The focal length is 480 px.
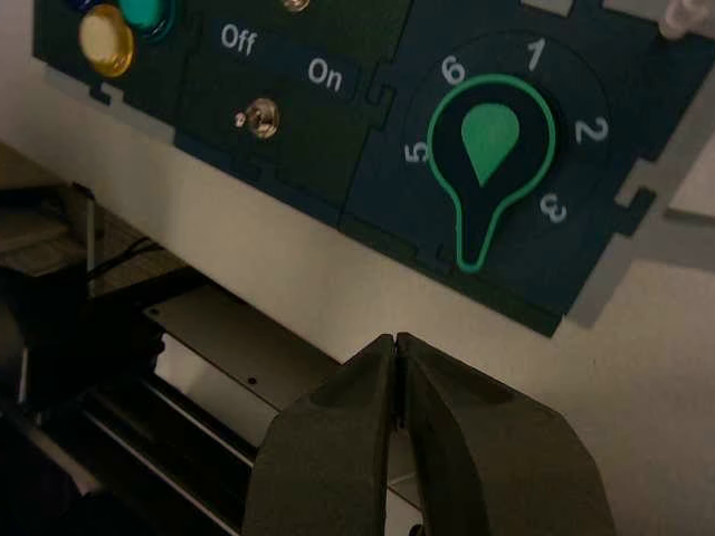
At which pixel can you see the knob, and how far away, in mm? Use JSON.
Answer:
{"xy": [492, 144], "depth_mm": 153}

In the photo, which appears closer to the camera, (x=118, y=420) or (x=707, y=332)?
(x=707, y=332)

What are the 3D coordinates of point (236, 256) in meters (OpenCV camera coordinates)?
(-0.089, -0.009, 0.353)

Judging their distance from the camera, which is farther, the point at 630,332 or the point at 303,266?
the point at 303,266

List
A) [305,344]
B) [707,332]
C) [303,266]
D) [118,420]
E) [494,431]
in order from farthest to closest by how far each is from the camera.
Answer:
[305,344] > [118,420] > [303,266] > [707,332] > [494,431]

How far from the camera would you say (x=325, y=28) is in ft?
0.62

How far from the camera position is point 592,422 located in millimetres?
270

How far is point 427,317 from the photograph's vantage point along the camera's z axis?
11.77 inches

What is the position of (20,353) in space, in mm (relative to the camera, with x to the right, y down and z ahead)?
(-227, 58, 324)

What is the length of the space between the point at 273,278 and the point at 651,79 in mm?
259

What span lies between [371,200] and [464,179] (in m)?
0.05

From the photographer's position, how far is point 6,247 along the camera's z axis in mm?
1625

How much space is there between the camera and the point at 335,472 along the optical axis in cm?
7.1

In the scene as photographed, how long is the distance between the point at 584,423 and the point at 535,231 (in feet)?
0.52

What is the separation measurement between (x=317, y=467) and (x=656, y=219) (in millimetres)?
144

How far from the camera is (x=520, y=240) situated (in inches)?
6.98

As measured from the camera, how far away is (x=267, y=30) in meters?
0.20

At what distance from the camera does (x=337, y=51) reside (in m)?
0.19
